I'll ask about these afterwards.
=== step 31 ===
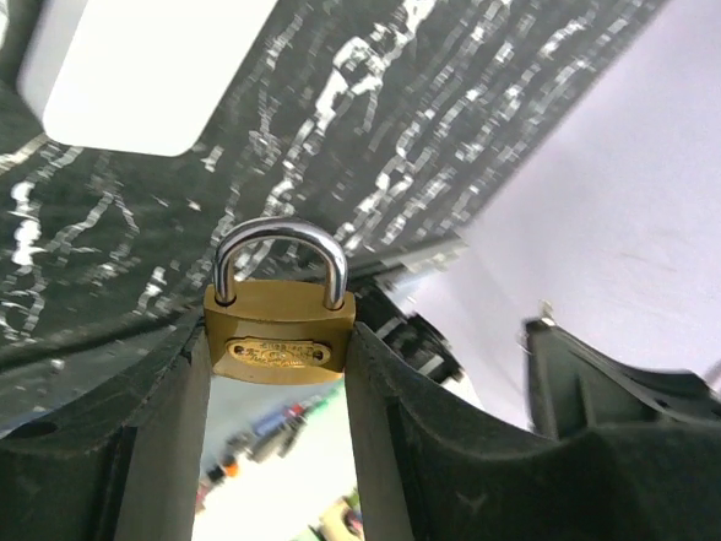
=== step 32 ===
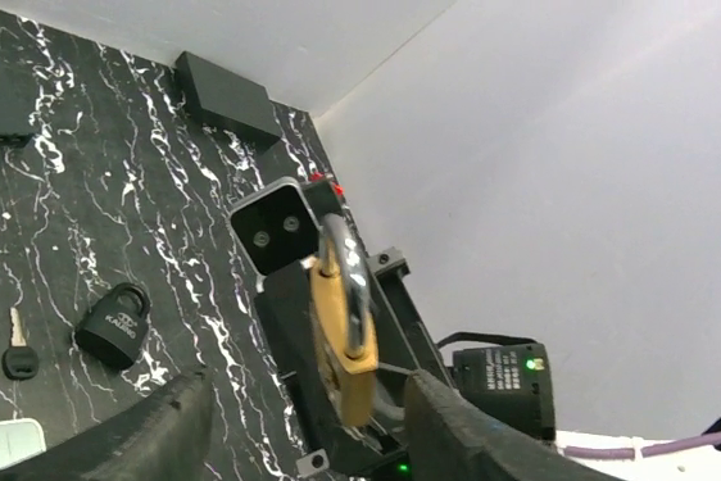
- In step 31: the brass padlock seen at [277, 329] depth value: 13 cm
